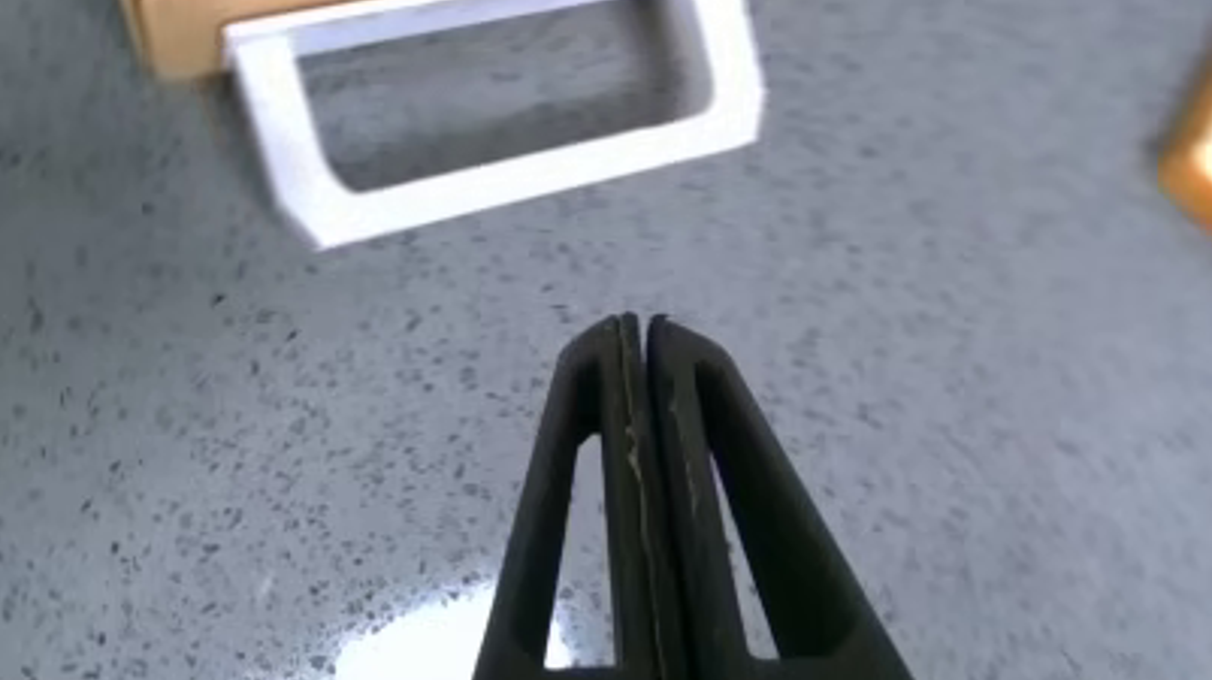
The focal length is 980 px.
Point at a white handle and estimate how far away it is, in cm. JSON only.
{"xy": [340, 216], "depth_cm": 25.4}
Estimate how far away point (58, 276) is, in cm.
27.0
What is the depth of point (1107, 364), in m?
0.396
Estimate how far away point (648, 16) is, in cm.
32.6
